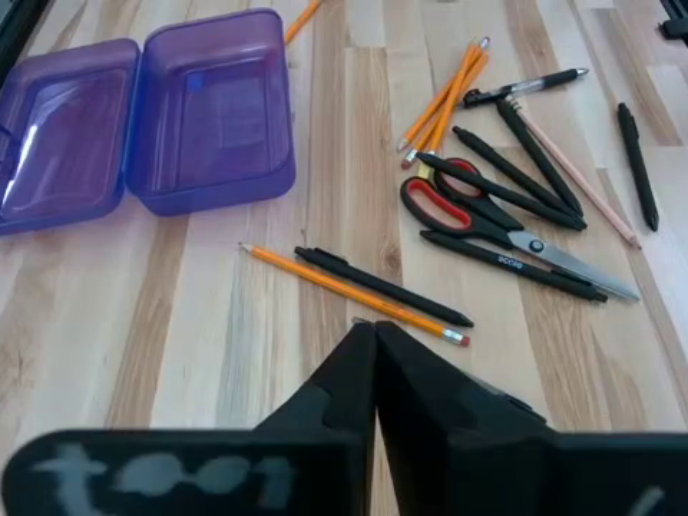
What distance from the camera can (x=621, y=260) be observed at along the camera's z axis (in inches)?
14.35

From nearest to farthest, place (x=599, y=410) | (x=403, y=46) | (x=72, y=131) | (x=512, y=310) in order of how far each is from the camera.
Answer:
(x=599, y=410) → (x=512, y=310) → (x=72, y=131) → (x=403, y=46)

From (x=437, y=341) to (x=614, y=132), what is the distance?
27.5cm

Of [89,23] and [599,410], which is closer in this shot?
[599,410]

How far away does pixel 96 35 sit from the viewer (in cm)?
51.3

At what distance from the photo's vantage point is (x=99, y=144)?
428 mm

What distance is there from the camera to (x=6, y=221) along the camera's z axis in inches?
15.08

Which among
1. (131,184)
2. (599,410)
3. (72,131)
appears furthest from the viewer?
(72,131)

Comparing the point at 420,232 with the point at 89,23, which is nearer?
the point at 420,232

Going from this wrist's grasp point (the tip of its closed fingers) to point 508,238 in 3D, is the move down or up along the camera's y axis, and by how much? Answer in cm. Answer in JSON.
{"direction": "up", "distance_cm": 3.5}

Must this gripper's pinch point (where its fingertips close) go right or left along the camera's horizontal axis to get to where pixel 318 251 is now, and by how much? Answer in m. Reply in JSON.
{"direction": "left", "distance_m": 0.028}

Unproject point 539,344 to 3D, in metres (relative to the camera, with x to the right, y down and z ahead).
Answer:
(0.138, 0.061, 0.329)

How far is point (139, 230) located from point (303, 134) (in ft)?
0.556

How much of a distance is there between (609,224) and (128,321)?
15.21 inches

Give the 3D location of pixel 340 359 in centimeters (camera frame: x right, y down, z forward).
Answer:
(-0.1, 1.8, 8.3)

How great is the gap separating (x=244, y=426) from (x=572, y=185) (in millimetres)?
330

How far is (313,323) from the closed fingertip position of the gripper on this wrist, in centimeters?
23.2

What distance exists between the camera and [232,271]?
360 millimetres

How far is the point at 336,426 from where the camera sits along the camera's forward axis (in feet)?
0.197

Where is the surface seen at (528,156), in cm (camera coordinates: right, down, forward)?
(16.5, -9.1, 41.9)

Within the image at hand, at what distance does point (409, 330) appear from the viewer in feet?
1.099

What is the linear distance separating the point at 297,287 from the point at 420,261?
0.098 m

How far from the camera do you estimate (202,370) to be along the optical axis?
319mm

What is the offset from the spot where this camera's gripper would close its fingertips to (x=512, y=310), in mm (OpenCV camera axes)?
(116, 18, 233)

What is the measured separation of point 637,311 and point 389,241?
190 millimetres

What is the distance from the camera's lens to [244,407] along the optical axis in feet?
1.007

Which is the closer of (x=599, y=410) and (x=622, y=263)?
(x=599, y=410)
